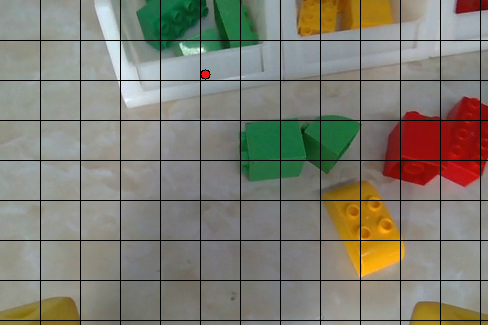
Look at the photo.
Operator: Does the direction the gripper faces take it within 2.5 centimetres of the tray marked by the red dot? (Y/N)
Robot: N
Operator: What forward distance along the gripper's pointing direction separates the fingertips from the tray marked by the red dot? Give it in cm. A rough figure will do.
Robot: 19 centimetres
